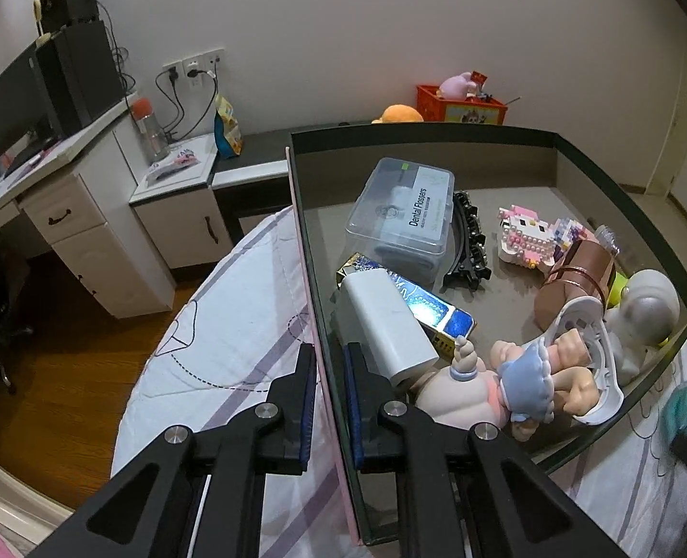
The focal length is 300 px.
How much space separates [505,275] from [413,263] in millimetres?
72

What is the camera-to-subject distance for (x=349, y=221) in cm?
16.5

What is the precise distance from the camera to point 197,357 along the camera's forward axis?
0.147 metres

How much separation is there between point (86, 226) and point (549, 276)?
1.003 meters

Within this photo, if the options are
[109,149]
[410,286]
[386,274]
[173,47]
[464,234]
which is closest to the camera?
[386,274]

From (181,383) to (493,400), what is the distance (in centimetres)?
15.1

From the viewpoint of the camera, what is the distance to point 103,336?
91.9cm

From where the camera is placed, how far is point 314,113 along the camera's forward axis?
1.045 metres

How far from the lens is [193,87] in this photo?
0.830 metres

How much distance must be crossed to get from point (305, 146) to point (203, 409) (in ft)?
0.611

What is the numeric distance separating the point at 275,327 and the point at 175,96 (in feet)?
3.784

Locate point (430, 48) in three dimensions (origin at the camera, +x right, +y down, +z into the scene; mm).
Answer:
(363, -912, 877)

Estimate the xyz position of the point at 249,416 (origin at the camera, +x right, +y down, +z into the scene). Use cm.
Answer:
(-2.5, 3.8, 7.2)

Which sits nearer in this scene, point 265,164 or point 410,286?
point 410,286

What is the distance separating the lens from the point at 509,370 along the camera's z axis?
9.7 centimetres

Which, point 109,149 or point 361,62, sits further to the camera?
point 361,62

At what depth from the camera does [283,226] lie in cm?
21.8

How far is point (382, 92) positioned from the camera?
1.014 meters

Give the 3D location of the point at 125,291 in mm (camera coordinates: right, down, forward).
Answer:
(-788, 48, 862)

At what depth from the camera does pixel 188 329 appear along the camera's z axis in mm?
159

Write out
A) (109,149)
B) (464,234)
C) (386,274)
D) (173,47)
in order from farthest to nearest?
(173,47) → (109,149) → (464,234) → (386,274)

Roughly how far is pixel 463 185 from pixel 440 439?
0.752 feet

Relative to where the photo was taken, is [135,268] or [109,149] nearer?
[109,149]
